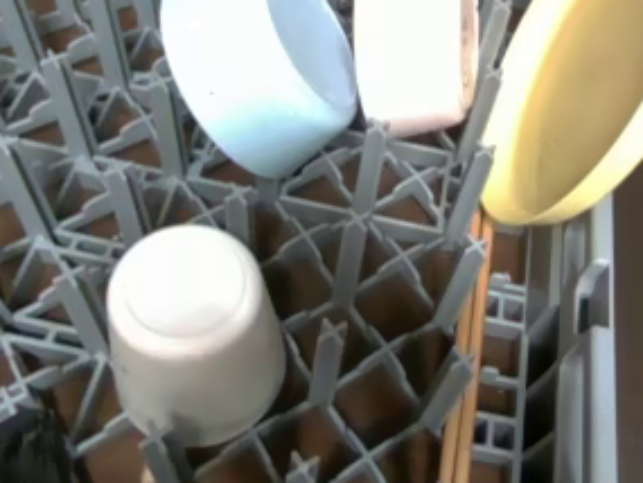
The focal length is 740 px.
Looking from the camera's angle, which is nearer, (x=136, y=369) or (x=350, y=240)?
(x=136, y=369)

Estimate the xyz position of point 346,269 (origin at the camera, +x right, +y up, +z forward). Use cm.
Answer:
(1.3, -1.3, 35.3)

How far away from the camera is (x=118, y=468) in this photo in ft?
1.15

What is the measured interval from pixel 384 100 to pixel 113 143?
164mm

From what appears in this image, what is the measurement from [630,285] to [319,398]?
0.19m

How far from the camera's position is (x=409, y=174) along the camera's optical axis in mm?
423

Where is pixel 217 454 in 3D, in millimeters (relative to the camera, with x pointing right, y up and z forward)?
(-47, -99, 355)

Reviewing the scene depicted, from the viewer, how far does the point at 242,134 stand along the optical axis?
350 millimetres

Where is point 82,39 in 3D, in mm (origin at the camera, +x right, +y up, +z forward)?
(-148, 126, 461)

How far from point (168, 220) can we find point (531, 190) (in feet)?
0.65

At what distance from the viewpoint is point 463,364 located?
0.961 feet

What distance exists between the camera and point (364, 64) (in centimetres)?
35.3

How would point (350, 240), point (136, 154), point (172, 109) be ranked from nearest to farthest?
point (350, 240), point (172, 109), point (136, 154)

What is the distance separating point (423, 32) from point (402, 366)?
0.17 metres

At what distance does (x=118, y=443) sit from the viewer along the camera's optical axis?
1.167ft

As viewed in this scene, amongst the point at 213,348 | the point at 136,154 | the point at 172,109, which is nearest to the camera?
the point at 213,348

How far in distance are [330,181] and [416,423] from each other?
0.15 m

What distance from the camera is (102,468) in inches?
13.79

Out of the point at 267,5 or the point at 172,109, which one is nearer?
the point at 267,5

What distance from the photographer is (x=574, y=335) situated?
1.033ft

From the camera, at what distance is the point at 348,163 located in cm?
43.7

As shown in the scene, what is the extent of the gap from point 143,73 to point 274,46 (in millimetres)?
153
